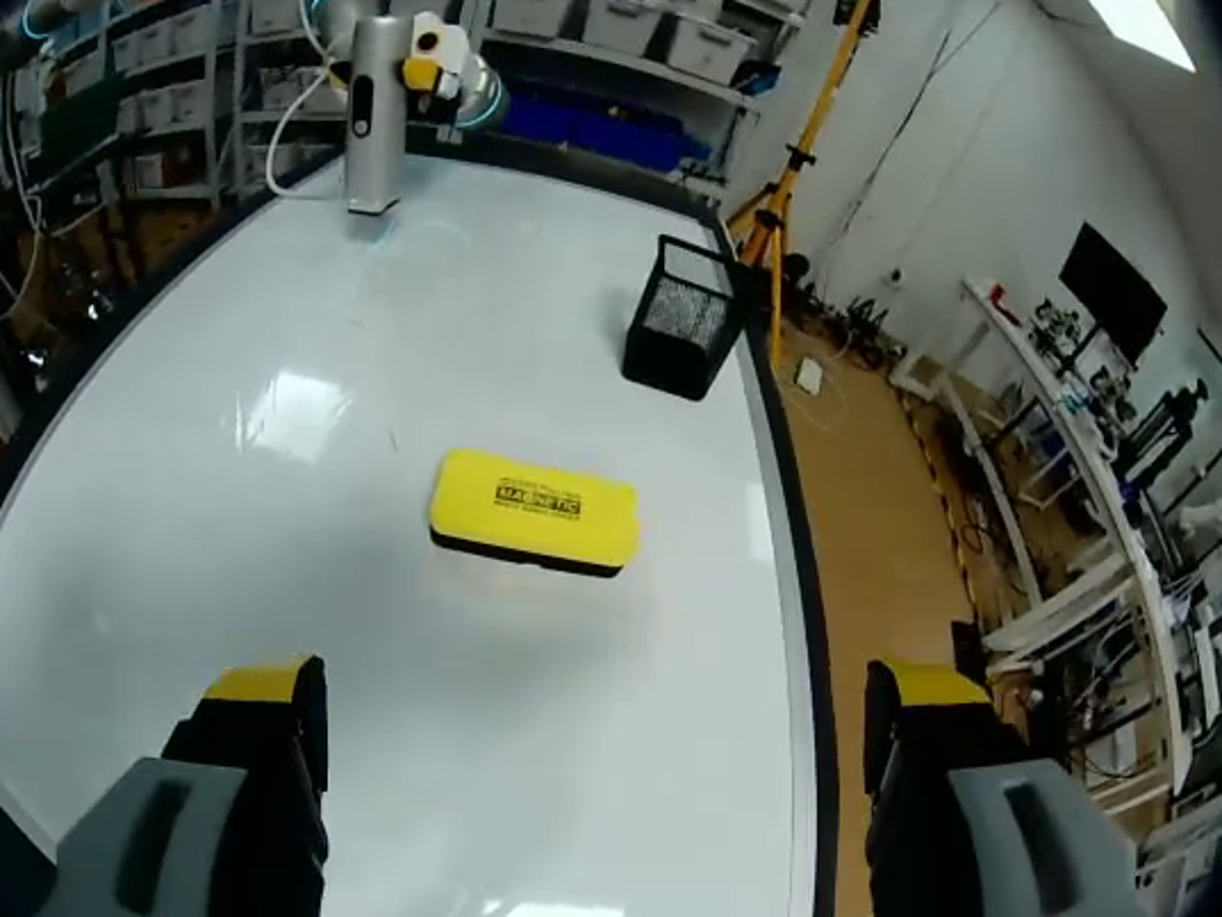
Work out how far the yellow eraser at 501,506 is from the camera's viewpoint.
25.2cm
